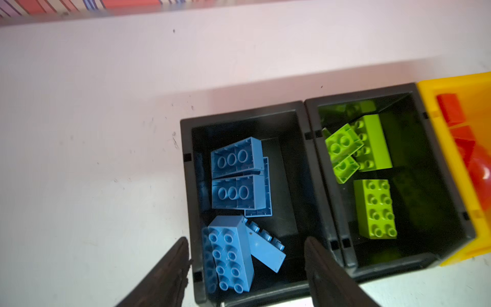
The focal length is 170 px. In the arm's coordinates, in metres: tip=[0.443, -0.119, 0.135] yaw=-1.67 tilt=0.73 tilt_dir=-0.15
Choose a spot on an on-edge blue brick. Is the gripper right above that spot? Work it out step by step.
On-edge blue brick: at (227, 228)
Going straight down, the gripper lands at: (242, 228)
Offset right in the image ≈ -0.014 m
Offset up in the image ≈ 0.001 m
Image right, in the arm's axes = (cos(yaw), sin(yaw)) = (cos(-1.67), sin(-1.67)) = (-0.099, -0.995)
Image up, in the arm's axes = (-sin(yaw), cos(yaw)) = (0.995, -0.099)
Move = offset right × image right + offset up × image up = -0.014 × (-0.099, -0.995) + 0.001 × (0.995, -0.099) = (0.002, 0.014) m
Goal = tip + move = (0.443, -0.119) + (0.002, 0.014) = (0.445, -0.105) m
Distance to move = √(0.002² + 0.014²) = 0.014 m
Lined up (within 0.02 m)? 0.014 < 0.02, so yes
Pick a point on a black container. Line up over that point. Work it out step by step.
Black container: at (433, 225)
Going straight down, the gripper lands at: (242, 228)
Offset right in the image ≈ 0.192 m
Offset up in the image ≈ 0.000 m
Image right, in the arm's axes = (cos(yaw), sin(yaw)) = (cos(-1.67), sin(-1.67)) = (-0.099, -0.995)
Image up, in the arm's axes = (-sin(yaw), cos(yaw)) = (0.995, -0.099)
Move = offset right × image right + offset up × image up = 0.192 × (-0.099, -0.995) + 0.000 × (0.995, -0.099) = (-0.019, -0.191) m
Goal = tip + move = (0.443, -0.119) + (-0.019, -0.191) = (0.424, -0.310) m
Distance to move = √((-0.019)² + (-0.191)²) = 0.192 m
Lined up already (within 0.02 m)? 0.192 ≥ 0.02, so no
